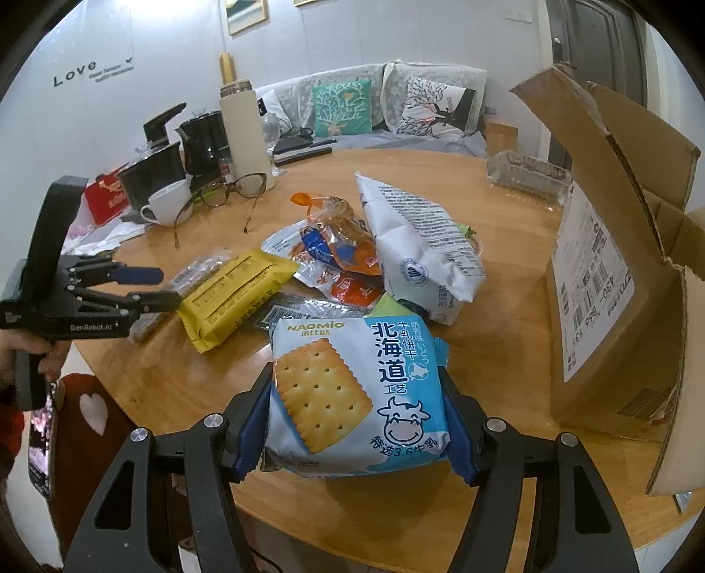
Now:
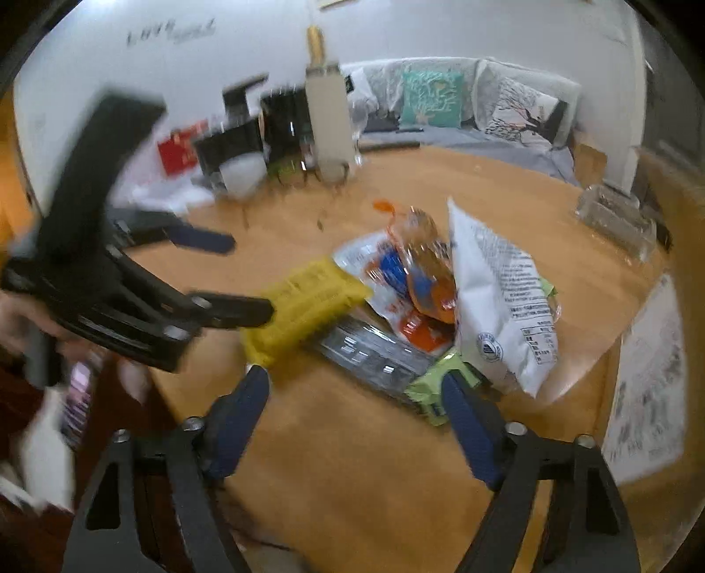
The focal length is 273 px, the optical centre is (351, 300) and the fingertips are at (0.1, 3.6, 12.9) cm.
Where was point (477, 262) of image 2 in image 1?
[388, 211]
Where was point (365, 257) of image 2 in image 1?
[291, 244]
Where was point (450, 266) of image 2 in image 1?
[368, 232]
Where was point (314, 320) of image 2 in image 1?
[248, 301]
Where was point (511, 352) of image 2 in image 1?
[436, 270]
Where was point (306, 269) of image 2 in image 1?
[234, 259]
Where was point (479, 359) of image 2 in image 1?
[409, 288]
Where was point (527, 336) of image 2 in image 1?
[449, 258]
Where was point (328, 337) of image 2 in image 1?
[266, 314]
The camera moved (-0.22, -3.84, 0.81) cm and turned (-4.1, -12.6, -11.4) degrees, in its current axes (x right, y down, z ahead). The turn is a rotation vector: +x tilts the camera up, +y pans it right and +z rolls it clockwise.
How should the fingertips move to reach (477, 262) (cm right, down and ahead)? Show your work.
Same point in image 1: (388, 211)
Lens distortion: small
Corrected for the turn = (388, 211) rotated by (4.1, 12.6, 11.4) degrees = (475, 199)
Shift in y = 199 - 262 = -63 px
Pixels from centre = 199 - 300 = -101 px
Depth = (focal length * move down - pixels from centre * move ahead) / shift = (273 * (-3.84) - (-101) * 0.81) / (-63) = (-1048.32 - (-81.81)) / (-63) = -966.51 / (-63) = 15.3 cm
Right of the camera ≈ 7.7 cm
Down from the camera ≈ -2.3 cm
Offset = (right, down, depth) - fingertips = (7.7, -2.3, 15.3) - (0.1, 3.6, 12.9) = (7.6, -5.9, 2.4) cm
Between the fingers? no
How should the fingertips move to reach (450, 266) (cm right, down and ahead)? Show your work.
Same point in image 1: (368, 232)
Lens distortion: small
Corrected for the turn = (368, 232) rotated by (4.1, 12.6, 11.4) degrees = (447, 219)
Shift in y = 219 - 266 = -47 px
Pixels from centre = 219 - 300 = -81 px
Depth = (focal length * move down - pixels from centre * move ahead) / shift = (273 * (-3.84) - (-81) * 0.81) / (-47) = (-1048.32 - (-65.61)) / (-47) = -982.71 / (-47) = 20.9 cm
Right of the camera ≈ 8.0 cm
Down from the camera ≈ -2.8 cm
Offset = (right, down, depth) - fingertips = (8.0, -2.8, 20.9) - (0.1, 3.6, 12.9) = (7.9, -6.4, 8.0) cm
Between the fingers? no
